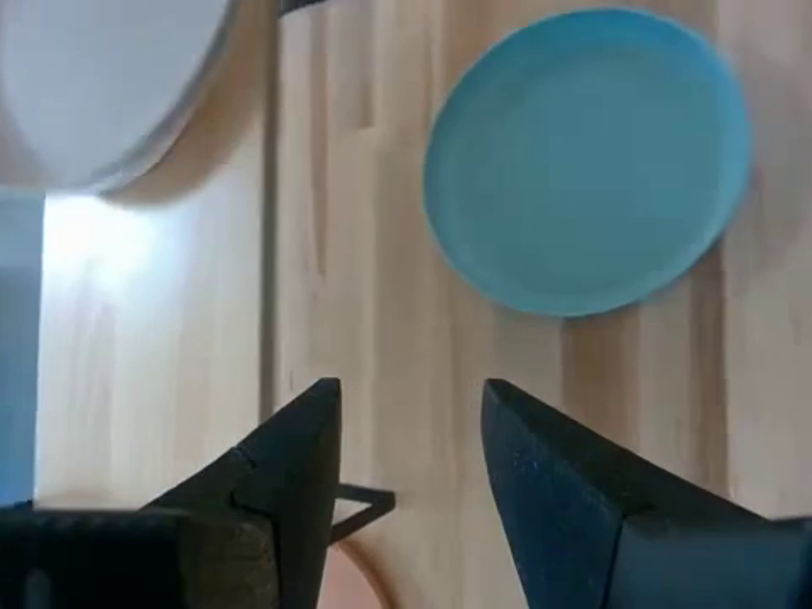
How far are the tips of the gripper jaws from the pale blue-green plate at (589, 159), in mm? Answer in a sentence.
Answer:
The gap is 285 millimeters.
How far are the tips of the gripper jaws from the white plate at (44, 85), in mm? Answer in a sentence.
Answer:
The gap is 375 millimeters.
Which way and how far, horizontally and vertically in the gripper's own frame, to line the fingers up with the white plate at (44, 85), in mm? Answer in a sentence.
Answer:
Move 226 millimeters to the left and 72 millimeters up.
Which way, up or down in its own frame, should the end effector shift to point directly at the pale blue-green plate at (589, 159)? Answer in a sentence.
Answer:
Move up.
